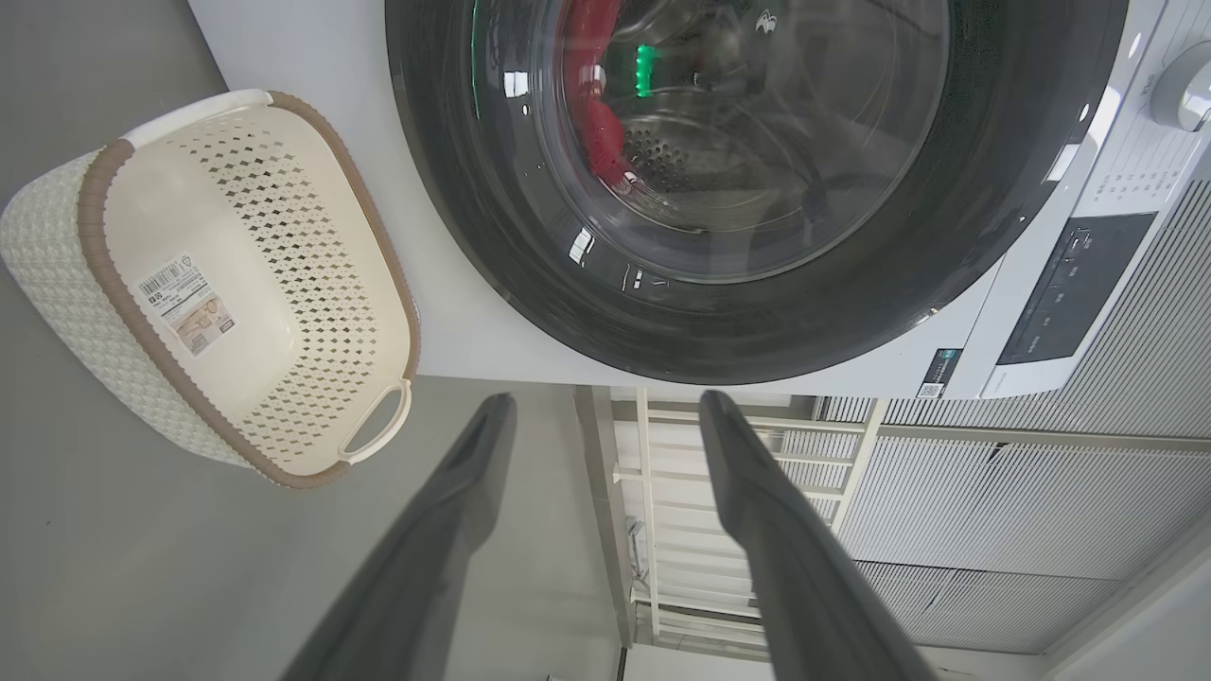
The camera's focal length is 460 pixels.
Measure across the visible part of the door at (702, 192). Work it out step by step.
Physical size: about 46.6 cm
Opposite edges: (428, 192), (1051, 192)
Size in the image = 1051 - 428 = 623 px
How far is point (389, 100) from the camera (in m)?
0.396
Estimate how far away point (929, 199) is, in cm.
34.8
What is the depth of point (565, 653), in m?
1.680
